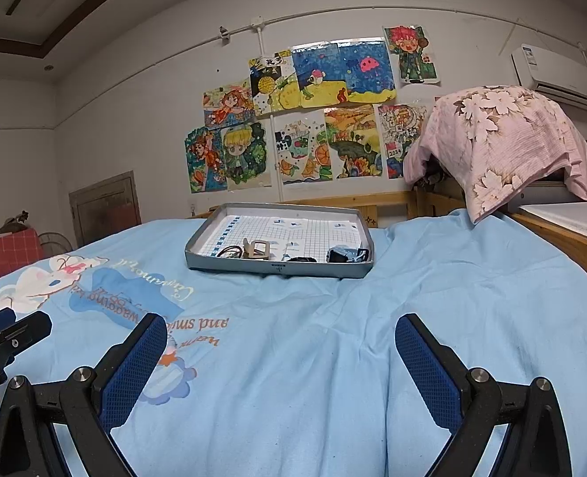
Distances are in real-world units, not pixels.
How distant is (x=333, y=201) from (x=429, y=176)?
0.49 meters

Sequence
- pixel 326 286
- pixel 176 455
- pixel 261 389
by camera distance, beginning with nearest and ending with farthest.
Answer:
pixel 176 455 → pixel 261 389 → pixel 326 286

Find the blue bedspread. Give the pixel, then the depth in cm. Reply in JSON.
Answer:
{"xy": [321, 382], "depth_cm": 21.3}

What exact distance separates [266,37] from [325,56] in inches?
13.92

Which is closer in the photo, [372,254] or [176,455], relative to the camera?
[176,455]

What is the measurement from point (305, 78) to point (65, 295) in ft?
4.43

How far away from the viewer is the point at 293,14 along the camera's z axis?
112.6 centimetres

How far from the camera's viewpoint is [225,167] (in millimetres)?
1418

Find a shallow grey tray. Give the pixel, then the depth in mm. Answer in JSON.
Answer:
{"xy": [232, 266], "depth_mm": 469}

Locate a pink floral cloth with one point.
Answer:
(507, 148)

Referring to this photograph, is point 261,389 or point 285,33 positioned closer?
point 261,389

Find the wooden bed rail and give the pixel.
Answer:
(586, 254)

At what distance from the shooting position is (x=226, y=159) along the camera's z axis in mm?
1406

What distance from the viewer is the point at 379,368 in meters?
0.22

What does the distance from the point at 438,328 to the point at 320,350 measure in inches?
4.74

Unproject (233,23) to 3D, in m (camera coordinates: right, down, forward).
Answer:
(-0.329, -1.264, 1.198)

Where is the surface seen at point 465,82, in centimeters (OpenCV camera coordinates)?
(90.5, -80.0, 103.3)

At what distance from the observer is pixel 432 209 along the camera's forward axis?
1.11 metres

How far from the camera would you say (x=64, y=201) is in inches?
71.48

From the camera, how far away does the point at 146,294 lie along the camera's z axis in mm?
392

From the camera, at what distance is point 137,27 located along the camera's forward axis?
131.1 cm
